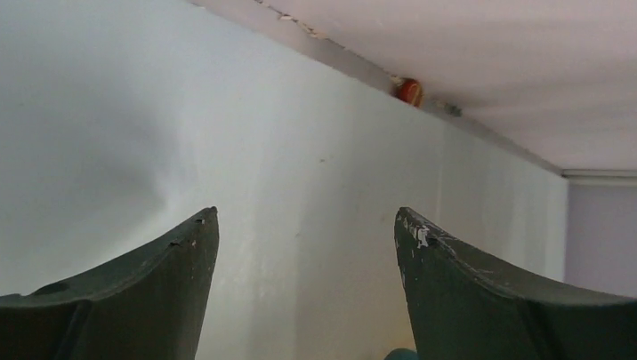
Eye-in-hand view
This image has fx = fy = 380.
- In this photo, does the spot at (366, 356) lie less than 60 cm from the point the shot was taken from?
- Yep.
- From this vantage point, how far off is the spot at (178, 296)?
- Roughly 10.3 cm.
- Tell me if the spot at (320, 86) is nearer to the camera than 43 cm.
- Yep.
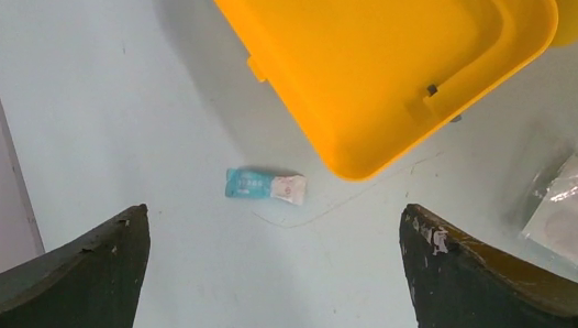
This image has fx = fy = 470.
- In this photo, does the spot at (85, 33) lie less than 20 cm from the point the shot was taken from?
- Nope.
- From this vantage point, how far off is the spot at (239, 271)?
- Roughly 41.7 cm.
- Tell me if the spot at (297, 22) is nearer to the camera than 70 cm.
- Yep.
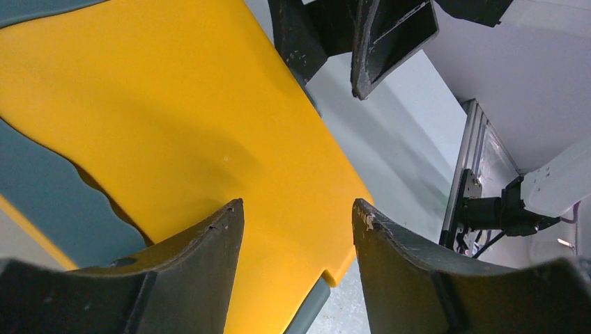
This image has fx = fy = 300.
- In this photo, does the spot at (378, 172) lie less than 30 cm from the point the shot was taken from?
- Nope.
- From this vantage point, how far off is the spot at (515, 165)?
- Roughly 83.7 cm.
- Tell me if the spot at (502, 47) is nearer to the camera than 100 cm.
- Yep.
